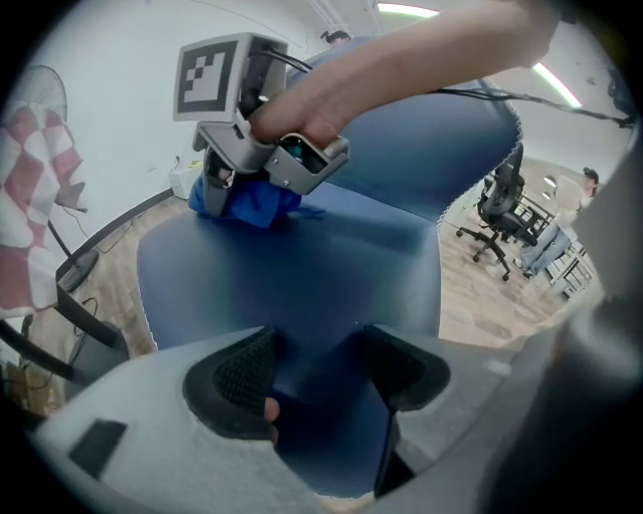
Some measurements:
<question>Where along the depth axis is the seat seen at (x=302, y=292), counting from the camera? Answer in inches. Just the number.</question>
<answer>5.1</answer>
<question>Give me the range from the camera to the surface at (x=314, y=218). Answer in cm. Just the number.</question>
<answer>21.9</answer>
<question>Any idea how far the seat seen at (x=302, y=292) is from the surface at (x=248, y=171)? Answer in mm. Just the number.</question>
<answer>112</answer>
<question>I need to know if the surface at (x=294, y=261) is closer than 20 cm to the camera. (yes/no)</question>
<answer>Yes.</answer>
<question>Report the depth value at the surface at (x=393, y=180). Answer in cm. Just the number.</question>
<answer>26.3</answer>
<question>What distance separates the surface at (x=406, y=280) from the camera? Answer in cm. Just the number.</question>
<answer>15.3</answer>
